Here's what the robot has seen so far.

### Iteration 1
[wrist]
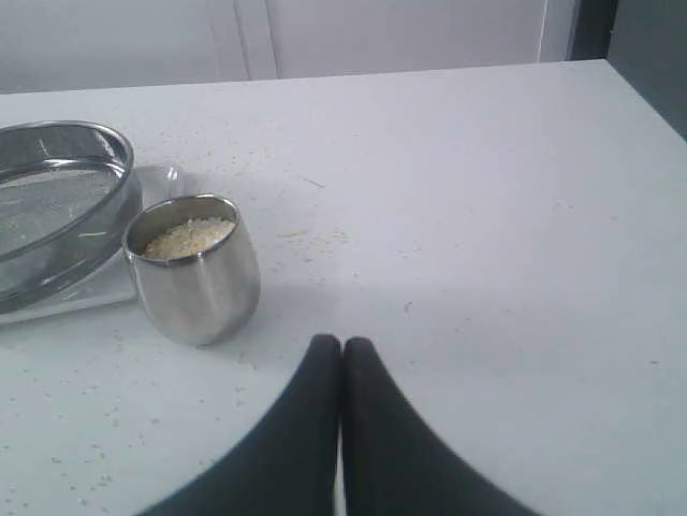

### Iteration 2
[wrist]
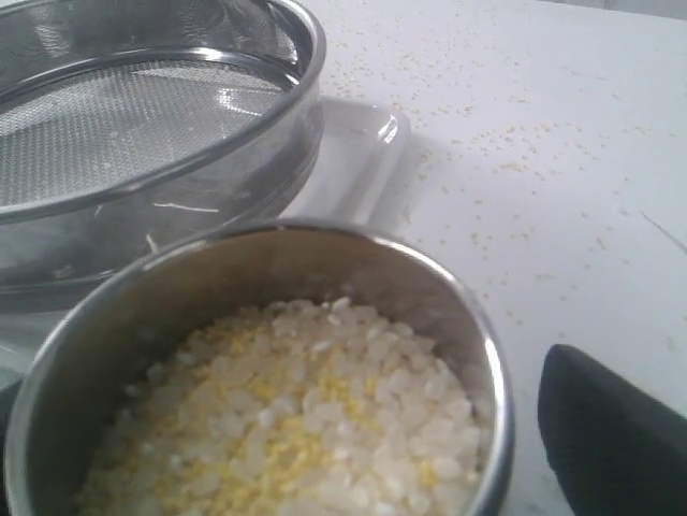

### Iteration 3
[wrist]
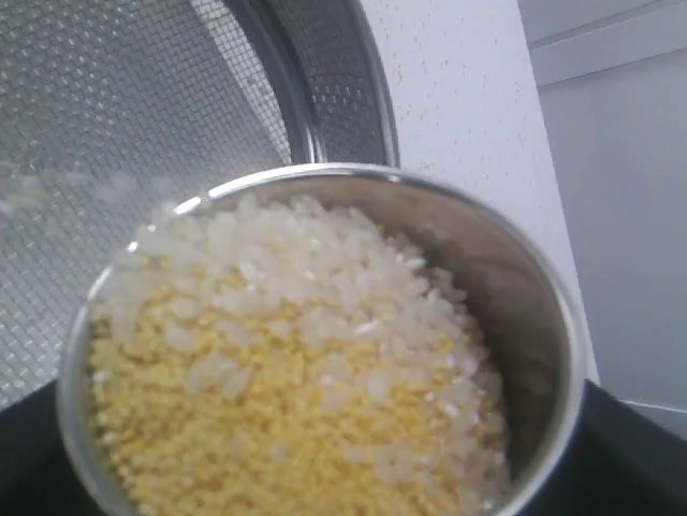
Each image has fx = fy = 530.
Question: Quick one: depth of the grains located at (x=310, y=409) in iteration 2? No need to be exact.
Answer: 9 centimeters.


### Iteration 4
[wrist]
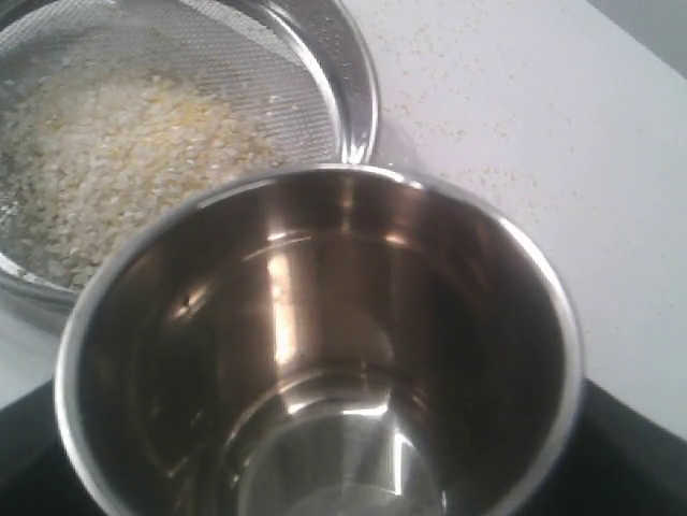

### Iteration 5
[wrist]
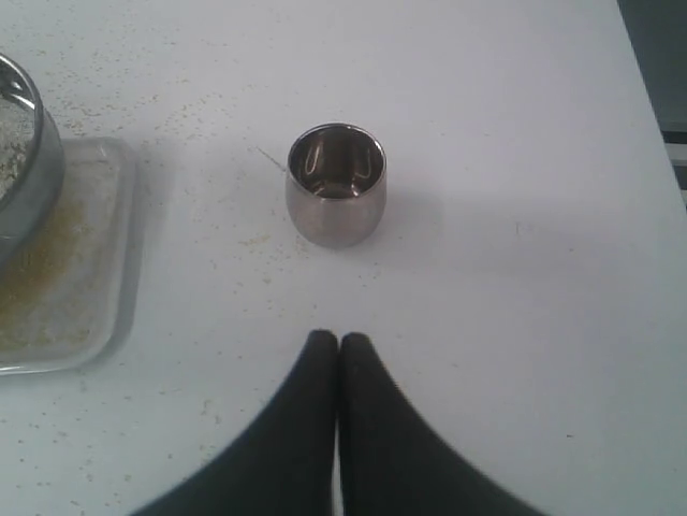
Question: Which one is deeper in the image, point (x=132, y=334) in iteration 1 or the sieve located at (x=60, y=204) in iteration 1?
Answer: The sieve located at (x=60, y=204) in iteration 1.

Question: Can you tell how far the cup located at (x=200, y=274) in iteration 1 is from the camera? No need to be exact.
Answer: 30 centimeters.

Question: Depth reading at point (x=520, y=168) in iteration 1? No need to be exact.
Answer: 48 centimeters.

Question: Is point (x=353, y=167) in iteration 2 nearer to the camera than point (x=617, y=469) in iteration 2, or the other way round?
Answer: Point (x=617, y=469) in iteration 2.

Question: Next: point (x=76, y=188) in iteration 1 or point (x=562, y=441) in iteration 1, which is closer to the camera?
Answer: Point (x=562, y=441) in iteration 1.

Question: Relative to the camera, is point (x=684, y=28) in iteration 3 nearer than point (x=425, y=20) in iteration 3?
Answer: No.

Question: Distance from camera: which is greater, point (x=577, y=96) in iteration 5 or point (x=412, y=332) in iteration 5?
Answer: Point (x=577, y=96) in iteration 5.

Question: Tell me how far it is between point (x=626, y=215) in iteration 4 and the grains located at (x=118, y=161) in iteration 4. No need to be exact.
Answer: 32 centimeters.

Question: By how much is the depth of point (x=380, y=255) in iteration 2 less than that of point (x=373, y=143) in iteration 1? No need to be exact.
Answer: 45 centimeters.

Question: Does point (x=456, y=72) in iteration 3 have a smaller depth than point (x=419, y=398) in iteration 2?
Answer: No.

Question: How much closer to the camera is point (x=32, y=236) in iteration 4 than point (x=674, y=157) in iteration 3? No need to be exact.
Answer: 52 centimeters.

